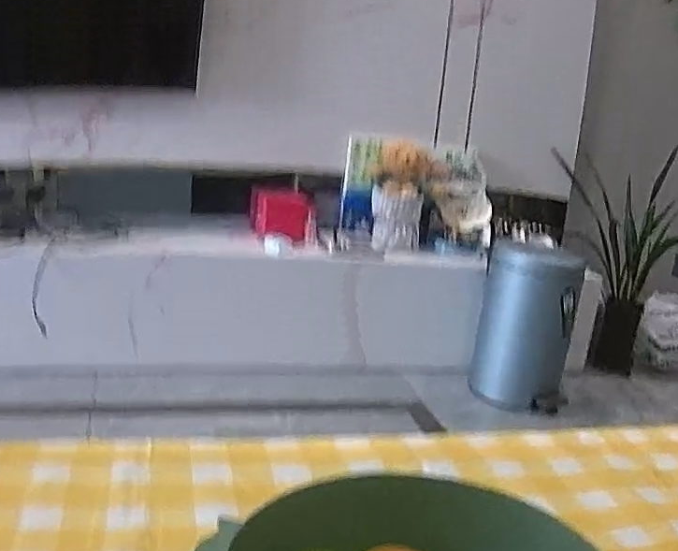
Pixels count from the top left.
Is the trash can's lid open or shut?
The trash can's lid is shut.
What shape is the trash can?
Cylindrical
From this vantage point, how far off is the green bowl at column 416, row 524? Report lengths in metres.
About 0.38 metres.
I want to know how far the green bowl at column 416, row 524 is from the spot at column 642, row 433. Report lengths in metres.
About 0.40 metres.
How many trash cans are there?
One trash can
